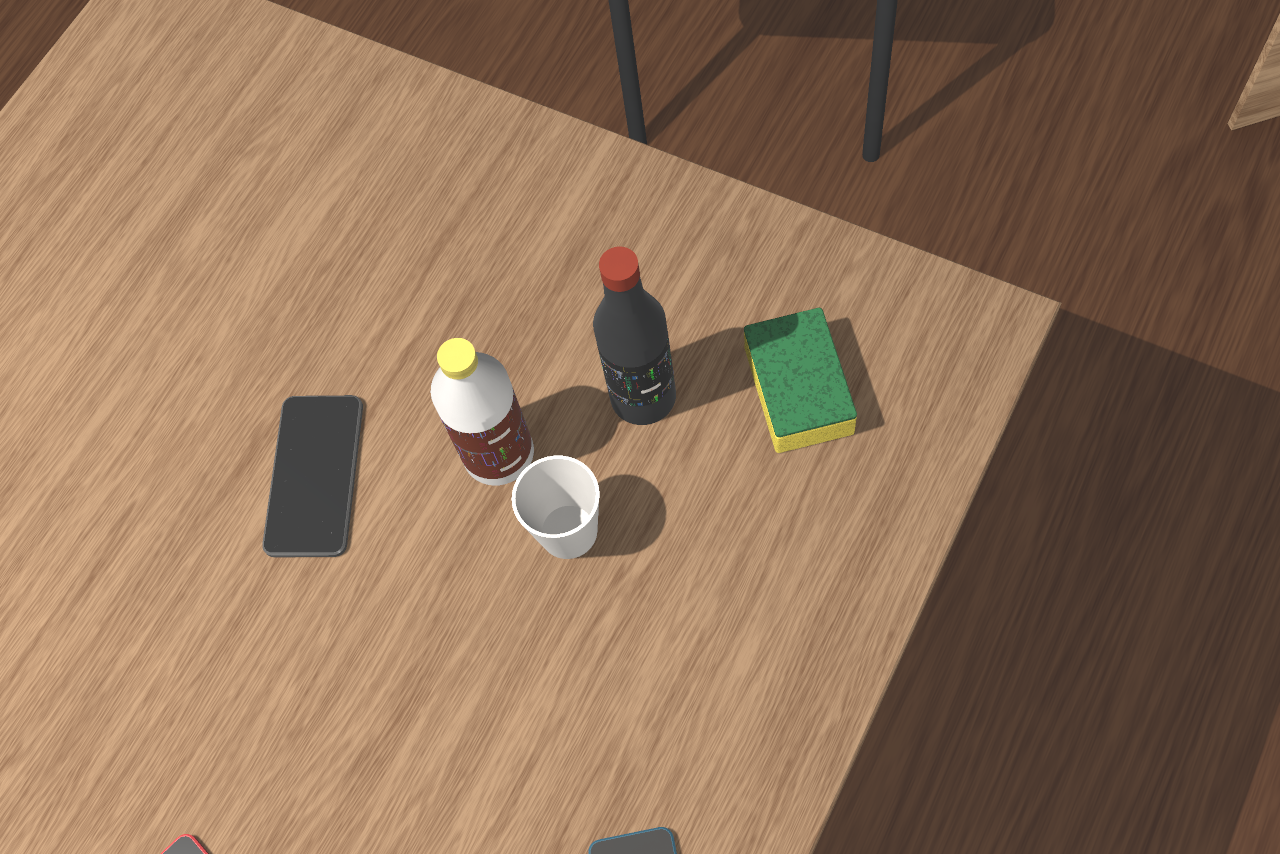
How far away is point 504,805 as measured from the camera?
1.165 metres

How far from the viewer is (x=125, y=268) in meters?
1.410

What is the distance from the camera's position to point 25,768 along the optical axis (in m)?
1.210

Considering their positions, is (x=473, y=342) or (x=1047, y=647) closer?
(x=473, y=342)

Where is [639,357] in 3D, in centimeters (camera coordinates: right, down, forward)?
(0.0, -5.7, 117.5)

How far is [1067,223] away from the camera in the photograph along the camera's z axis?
7.406 ft

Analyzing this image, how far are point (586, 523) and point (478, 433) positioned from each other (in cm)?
11.5

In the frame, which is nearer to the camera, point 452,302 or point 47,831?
point 47,831

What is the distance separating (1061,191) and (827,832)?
1067 millimetres

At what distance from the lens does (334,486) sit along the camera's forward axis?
1285 mm

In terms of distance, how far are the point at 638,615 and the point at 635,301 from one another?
0.899 ft

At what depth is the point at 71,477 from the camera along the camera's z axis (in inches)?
51.97

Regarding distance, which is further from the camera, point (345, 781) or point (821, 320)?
point (821, 320)

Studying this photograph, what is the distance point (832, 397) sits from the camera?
124.5 cm

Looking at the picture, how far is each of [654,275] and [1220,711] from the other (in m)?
1.087

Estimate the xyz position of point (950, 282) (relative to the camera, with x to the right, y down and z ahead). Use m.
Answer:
(0.285, -0.133, 1.328)

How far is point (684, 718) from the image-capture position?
3.877 ft
